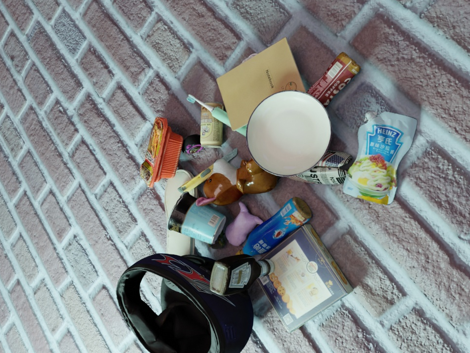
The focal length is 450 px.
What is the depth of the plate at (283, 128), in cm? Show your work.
Opposite edges: (288, 90), (288, 176)
Real size ≈ 19.1 cm
Size in the image = 176 - 90 = 86 px
Depth = focal length * real size / size in the image = 450 * 19.1 / 86 = 99.9 cm
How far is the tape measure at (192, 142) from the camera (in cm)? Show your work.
Opposite edges: (182, 147), (202, 147)
Real size ≈ 5.5 cm
Size in the image = 202 - 182 = 20 px
Depth = focal length * real size / size in the image = 450 * 5.5 / 20 = 123.8 cm
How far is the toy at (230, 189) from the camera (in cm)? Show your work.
Opposite edges: (204, 182), (277, 182)
Real size ≈ 17.8 cm
Size in the image = 277 - 204 = 73 px
Depth = focal length * real size / size in the image = 450 * 17.8 / 73 = 109.7 cm
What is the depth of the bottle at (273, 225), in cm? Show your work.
Opposite edges: (238, 254), (304, 200)
Real size ≈ 20.3 cm
Size in the image = sqrt((304 - 238)^2 + (254 - 200)^2) = 85 px
Depth = focal length * real size / size in the image = 450 * 20.3 / 85 = 107.5 cm
